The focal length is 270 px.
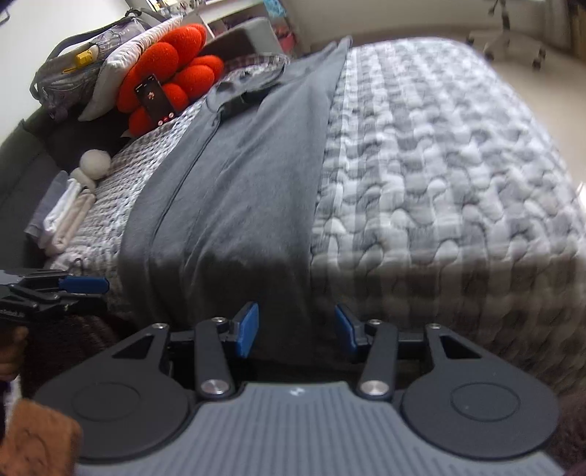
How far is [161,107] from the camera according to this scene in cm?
61.1

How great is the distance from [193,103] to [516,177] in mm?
768

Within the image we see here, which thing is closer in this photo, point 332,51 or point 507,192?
point 507,192

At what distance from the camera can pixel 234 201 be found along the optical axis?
239mm

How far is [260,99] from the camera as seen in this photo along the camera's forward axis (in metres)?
0.375

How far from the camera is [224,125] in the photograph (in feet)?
1.240

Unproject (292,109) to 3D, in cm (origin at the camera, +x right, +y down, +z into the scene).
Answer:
(-0.3, -16.1, 30.0)

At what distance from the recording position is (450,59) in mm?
269

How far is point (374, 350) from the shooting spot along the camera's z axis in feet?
0.245

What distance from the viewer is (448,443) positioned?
31 millimetres

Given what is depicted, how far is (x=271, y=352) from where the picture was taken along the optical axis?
207 millimetres

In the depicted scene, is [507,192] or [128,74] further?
[128,74]

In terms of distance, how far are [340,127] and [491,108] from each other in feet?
0.515

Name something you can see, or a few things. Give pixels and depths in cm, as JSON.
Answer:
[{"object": "phone", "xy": [154, 97], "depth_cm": 59.0}, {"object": "orange cushion", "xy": [171, 62], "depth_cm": 58.6}, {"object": "grey-and-white knitted blanket", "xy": [439, 175], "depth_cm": 17.0}]

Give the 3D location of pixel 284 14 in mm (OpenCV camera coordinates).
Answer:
(-70, -1612, 1412)

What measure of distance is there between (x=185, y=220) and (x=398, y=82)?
0.950 feet

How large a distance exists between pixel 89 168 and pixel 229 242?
0.725 meters

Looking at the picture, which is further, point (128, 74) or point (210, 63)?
point (210, 63)
